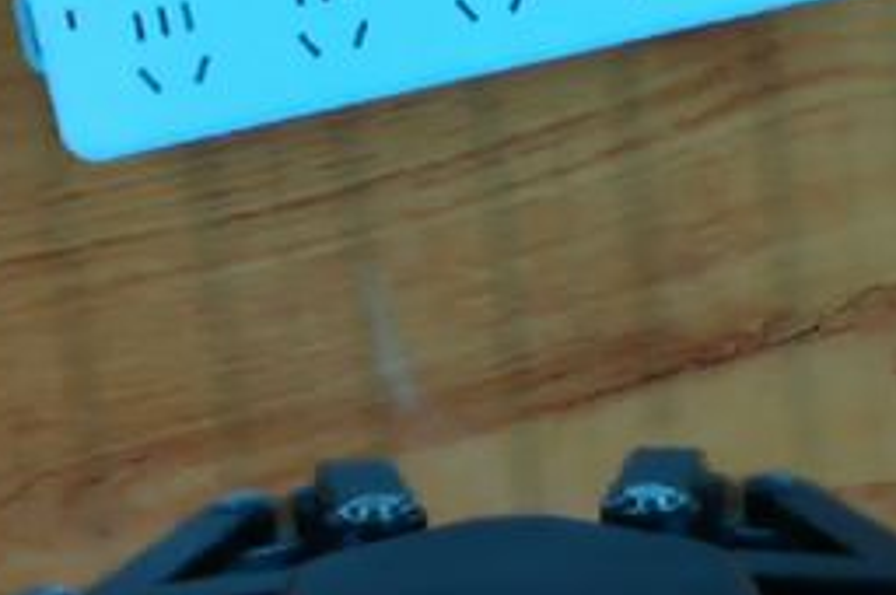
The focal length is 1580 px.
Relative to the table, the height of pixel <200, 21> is 28 mm.
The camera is 432 mm above the table.
